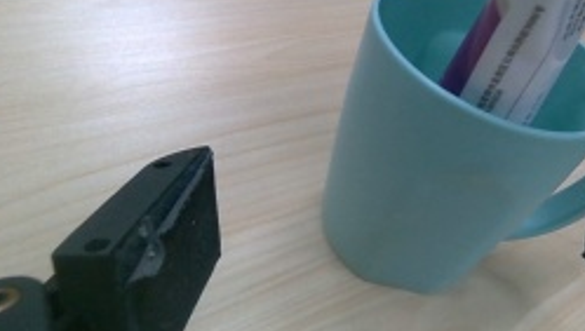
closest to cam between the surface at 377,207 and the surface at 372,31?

The surface at 372,31.

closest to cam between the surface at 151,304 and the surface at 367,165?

The surface at 151,304.

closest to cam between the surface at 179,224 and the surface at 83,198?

The surface at 179,224.

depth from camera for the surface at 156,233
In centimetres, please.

~8 centimeters.

